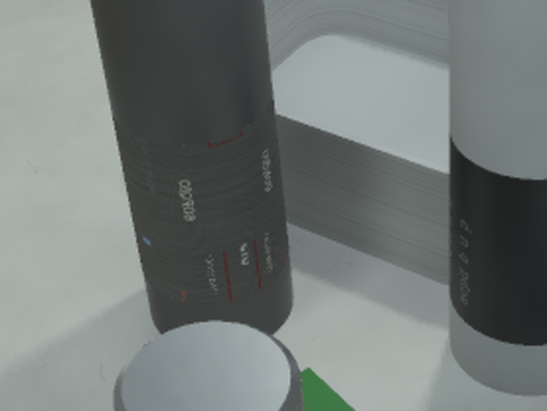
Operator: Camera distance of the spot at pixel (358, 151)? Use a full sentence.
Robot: The z-distance from the camera to the spot at pixel (358, 151) is 856 millimeters.
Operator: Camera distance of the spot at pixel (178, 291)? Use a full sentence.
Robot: The z-distance from the camera to the spot at pixel (178, 291) is 824 millimeters.
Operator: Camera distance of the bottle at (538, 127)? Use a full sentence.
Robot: The z-distance from the camera to the bottle at (538, 127) is 686 millimeters.
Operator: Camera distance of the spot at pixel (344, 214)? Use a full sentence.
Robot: The z-distance from the camera to the spot at pixel (344, 214) is 897 millimeters.
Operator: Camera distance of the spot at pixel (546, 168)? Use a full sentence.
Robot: The z-distance from the camera to the spot at pixel (546, 168) is 702 millimeters.
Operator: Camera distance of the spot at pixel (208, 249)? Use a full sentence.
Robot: The z-distance from the camera to the spot at pixel (208, 249) is 798 millimeters.
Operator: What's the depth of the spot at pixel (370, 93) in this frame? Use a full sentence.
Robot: The z-distance from the camera to the spot at pixel (370, 93) is 1031 millimeters.
